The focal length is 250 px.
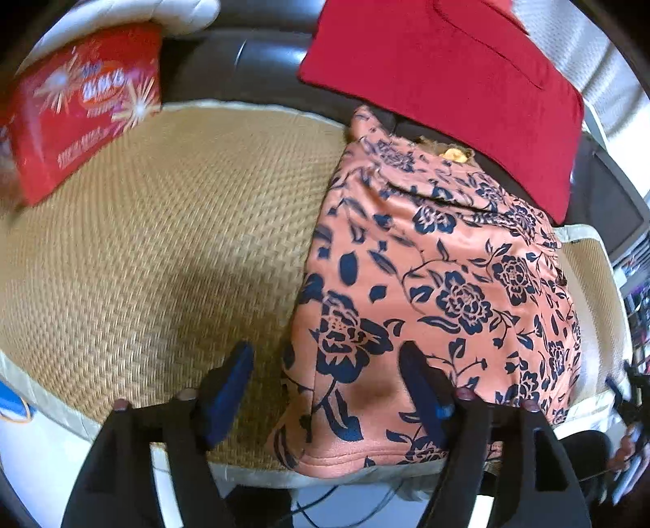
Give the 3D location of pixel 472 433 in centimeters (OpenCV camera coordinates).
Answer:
(4.2, 4.5, 5.2)

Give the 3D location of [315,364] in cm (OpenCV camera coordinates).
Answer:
(-0.6, 5.4, 15.1)

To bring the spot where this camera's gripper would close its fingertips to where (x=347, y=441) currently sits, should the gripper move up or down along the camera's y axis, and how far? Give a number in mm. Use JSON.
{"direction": "down", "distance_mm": 65}

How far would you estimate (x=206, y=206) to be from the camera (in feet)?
0.664

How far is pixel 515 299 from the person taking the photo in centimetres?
23.1

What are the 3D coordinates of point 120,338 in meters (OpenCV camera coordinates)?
(-0.145, 0.043, 0.130)

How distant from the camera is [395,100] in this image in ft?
1.263

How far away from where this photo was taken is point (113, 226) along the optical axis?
16.7 cm

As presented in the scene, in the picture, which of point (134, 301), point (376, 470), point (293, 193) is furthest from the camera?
point (293, 193)

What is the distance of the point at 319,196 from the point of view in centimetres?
24.2

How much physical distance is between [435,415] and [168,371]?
0.502 feet

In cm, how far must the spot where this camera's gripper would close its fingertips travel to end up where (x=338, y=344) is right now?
3.6

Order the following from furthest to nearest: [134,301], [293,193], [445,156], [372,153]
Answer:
1. [445,156]
2. [372,153]
3. [293,193]
4. [134,301]

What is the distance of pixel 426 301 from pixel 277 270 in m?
0.131

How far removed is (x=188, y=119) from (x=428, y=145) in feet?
1.443

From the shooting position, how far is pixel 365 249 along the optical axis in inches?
8.52

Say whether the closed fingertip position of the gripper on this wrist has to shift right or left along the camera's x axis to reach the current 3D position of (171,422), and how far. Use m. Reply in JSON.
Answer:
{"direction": "left", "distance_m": 0.046}

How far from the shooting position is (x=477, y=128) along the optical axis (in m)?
0.406

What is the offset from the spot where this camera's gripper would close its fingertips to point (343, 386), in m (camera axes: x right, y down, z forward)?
(0.013, 0.034, 0.019)

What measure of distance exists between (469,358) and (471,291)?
0.077 metres

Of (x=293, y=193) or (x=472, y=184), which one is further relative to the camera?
(x=472, y=184)

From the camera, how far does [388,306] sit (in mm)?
194

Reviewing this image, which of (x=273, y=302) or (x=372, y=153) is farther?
(x=372, y=153)

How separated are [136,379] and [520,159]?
0.792 metres

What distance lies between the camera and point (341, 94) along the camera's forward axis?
380 mm

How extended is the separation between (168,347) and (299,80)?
1.556ft

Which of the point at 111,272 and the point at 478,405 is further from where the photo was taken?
the point at 111,272
